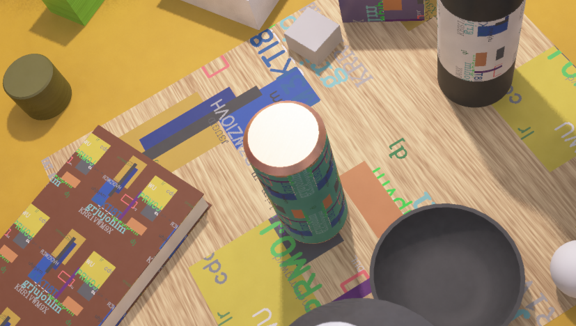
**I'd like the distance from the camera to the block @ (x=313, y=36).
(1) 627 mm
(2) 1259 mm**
(1)

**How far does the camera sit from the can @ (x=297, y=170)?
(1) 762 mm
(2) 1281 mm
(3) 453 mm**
(3)

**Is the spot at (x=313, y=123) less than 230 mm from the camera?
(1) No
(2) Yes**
(1)

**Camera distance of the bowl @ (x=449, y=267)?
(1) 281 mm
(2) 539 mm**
(2)

